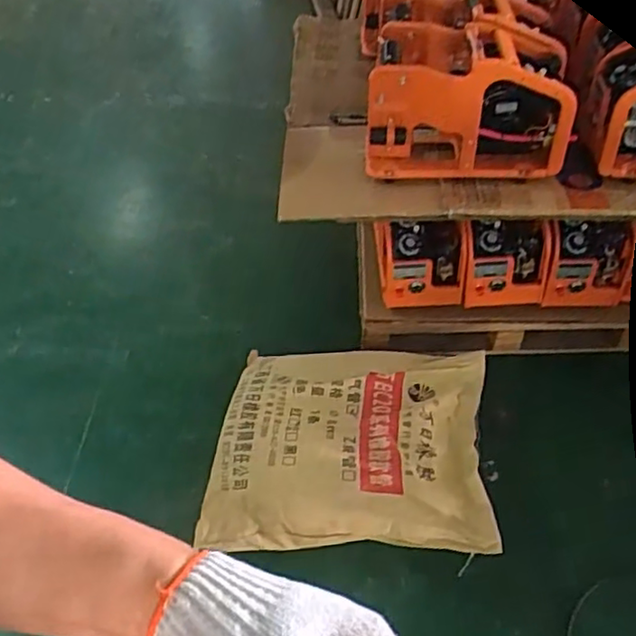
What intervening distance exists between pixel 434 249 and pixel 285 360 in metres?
0.45

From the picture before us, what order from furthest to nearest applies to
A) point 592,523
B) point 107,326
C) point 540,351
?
point 107,326 → point 540,351 → point 592,523

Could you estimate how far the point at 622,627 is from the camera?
1.26 meters

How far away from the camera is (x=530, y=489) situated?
1.49m

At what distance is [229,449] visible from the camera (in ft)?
4.69

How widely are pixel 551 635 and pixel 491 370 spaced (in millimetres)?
647

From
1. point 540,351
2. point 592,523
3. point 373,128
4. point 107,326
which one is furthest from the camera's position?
point 107,326

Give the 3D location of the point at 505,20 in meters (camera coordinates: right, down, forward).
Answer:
(0.409, -0.649, 1.450)

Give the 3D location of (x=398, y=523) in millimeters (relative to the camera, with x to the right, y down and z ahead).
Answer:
(158, 401, 1296)

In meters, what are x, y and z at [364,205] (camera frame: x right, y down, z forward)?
(0.105, -0.254, 1.500)

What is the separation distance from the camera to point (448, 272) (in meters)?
1.62

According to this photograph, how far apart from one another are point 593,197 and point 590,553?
30.15 inches

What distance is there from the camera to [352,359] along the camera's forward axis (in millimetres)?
1606

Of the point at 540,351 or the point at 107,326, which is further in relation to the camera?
the point at 107,326

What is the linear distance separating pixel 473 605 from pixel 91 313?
132.0cm

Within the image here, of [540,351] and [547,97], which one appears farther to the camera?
[540,351]

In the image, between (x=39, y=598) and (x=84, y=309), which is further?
(x=84, y=309)

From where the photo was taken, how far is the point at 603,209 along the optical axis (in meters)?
1.45

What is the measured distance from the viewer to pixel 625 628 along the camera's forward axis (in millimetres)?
1260

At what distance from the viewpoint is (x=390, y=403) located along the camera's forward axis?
4.853 feet

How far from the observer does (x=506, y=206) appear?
1.51m

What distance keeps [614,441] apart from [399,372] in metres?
0.50

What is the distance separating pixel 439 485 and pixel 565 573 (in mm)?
327
